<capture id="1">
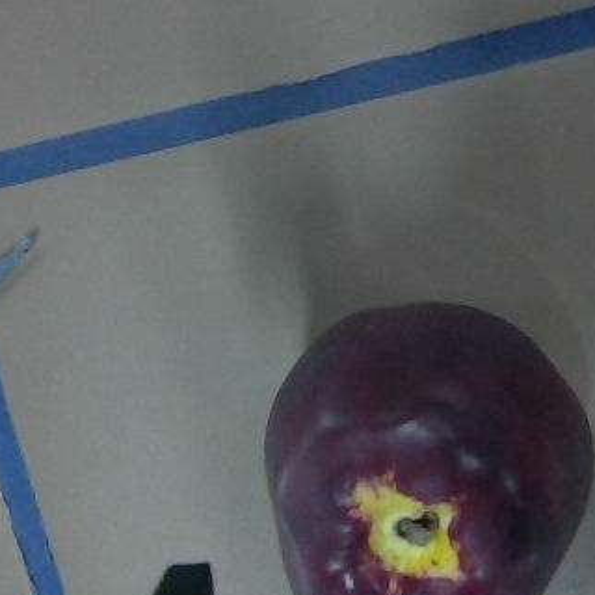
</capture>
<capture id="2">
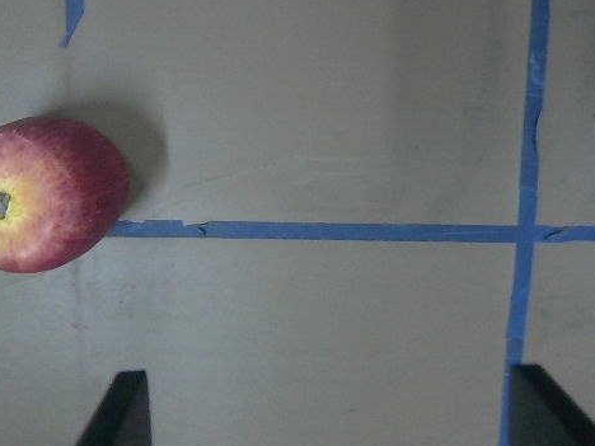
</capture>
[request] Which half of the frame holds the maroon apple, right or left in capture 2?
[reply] left
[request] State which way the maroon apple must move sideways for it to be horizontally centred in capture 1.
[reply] left
